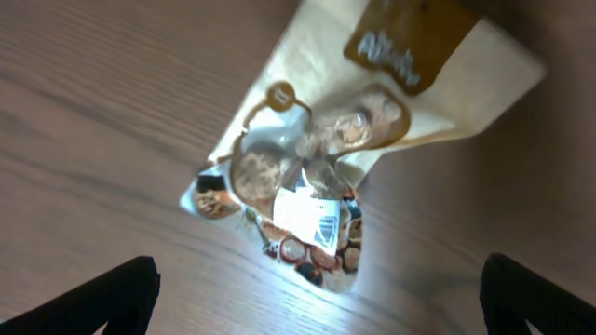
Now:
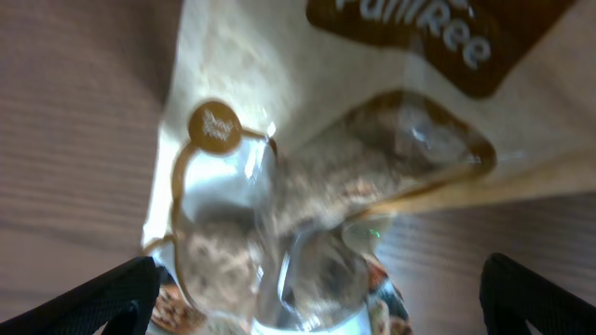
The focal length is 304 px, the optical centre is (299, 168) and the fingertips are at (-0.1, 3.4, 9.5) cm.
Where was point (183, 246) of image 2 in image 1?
[239, 158]
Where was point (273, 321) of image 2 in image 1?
[291, 188]
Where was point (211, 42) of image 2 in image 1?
[293, 54]
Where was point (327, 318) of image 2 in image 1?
[320, 192]
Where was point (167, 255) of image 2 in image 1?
[224, 166]
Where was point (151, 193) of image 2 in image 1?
[226, 128]
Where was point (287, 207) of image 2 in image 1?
[310, 136]
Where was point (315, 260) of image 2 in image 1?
[320, 164]
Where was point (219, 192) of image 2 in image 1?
[269, 134]
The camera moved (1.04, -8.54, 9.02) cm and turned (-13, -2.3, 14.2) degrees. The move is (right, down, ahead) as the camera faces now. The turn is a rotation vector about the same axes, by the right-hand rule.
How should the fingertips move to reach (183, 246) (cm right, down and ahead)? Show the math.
Same point in image 1: (239, 158)
Lens distortion: small
With the camera's turn undone = (239, 158) rotated by (13, 2.3, -14.2) degrees = (241, 102)
Disparity in y = 102 − 246 = -144 px
Pixels from centre = 102 − 168 = -66 px
Depth = (focal length × move down − pixels from centre × move ahead) / disparity = (304 × (-8.54) − (-66) × 9.02) / (-144) = (-2596.16 − (-595.32)) / (-144) = -2000.84 / (-144) = 13.9 cm
Right of the camera = (x − centre x) × depth / focal length = (183 − 299) × 13.9 / 304 = -5.3 cm
Down from the camera = (y − centre y) × depth / focal length = (246 − 168) × 13.9 / 304 = 3.6 cm
Offset = (right, down, depth) − fingertips = (-5.3, 3.6, 13.9) − (-0.1, 3.4, 9.5) = (-5.2, 0.2, 4.4) cm
Would the fingertips close on that exact spot? no
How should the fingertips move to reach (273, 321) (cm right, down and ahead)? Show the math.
Same point in image 1: (291, 188)
Lens distortion: small
With the camera's turn undone = (291, 188) rotated by (13, 2.3, -14.2) degrees = (300, 119)
Disparity in y = 119 − 321 = -202 px
Pixels from centre = 119 − 168 = -49 px
Depth = (focal length × move down − pixels from centre × move ahead) / disparity = (304 × (-8.54) − (-49) × 9.02) / (-202) = (-2596.16 − (-441.98)) / (-202) = -2154.18 / (-202) = 10.7 cm
Right of the camera = (x − centre x) × depth / focal length = (273 − 299) × 10.7 / 304 = -0.9 cm
Down from the camera = (y − centre y) × depth / focal length = (321 − 168) × 10.7 / 304 = 5.4 cm
Offset = (right, down, depth) − fingertips = (-0.9, 5.4, 10.7) − (-0.1, 3.4, 9.5) = (-0.8, 2.0, 1.2) cm
Would the fingertips close on that exact spot? no
